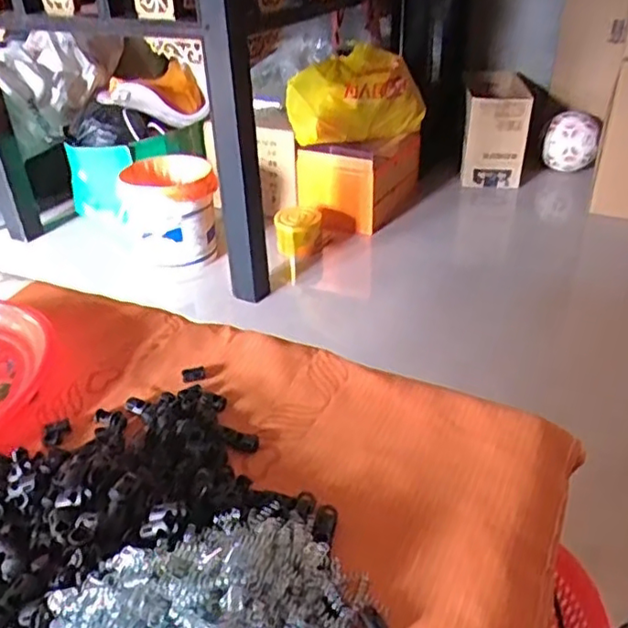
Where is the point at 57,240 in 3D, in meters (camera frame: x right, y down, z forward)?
(-0.815, -0.234, 1.970)

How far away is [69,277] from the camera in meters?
1.96

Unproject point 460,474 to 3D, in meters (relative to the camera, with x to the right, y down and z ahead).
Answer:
(0.103, 0.113, 0.437)

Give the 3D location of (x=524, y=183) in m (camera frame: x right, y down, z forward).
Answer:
(0.795, -0.494, 2.350)

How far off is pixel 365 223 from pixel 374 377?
1.42m

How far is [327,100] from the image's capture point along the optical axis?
172.8 cm

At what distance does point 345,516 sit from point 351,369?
0.17 meters

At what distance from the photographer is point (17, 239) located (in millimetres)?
1938

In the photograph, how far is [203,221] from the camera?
1710 mm

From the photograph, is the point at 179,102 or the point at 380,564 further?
the point at 179,102

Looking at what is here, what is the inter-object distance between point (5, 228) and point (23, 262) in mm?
117

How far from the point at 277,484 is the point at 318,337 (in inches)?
63.69

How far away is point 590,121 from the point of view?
237.6 centimetres

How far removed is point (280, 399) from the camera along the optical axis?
511 millimetres

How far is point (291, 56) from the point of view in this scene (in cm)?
199.3

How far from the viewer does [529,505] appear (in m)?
0.42

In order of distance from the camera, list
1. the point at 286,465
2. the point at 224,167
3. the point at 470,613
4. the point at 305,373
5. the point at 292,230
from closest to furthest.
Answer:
the point at 470,613
the point at 286,465
the point at 305,373
the point at 224,167
the point at 292,230

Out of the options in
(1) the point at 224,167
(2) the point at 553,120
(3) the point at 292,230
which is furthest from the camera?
(2) the point at 553,120

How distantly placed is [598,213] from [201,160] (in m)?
1.34

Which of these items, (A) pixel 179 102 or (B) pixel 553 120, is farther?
(B) pixel 553 120

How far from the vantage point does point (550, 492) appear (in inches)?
17.32

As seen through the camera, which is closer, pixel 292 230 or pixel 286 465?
pixel 286 465

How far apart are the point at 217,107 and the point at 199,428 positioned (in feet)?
3.38
